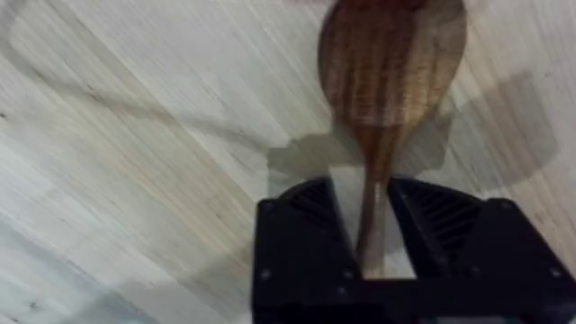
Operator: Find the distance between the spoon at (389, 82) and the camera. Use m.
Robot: 0.174 m.
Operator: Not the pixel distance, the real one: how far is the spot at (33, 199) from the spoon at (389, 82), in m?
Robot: 0.229 m.
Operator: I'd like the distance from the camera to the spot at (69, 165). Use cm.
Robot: 19.8 cm.
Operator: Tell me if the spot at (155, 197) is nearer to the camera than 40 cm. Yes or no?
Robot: Yes.
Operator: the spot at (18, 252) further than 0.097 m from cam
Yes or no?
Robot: Yes.
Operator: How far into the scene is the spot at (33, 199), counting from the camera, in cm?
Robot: 21.0 cm.
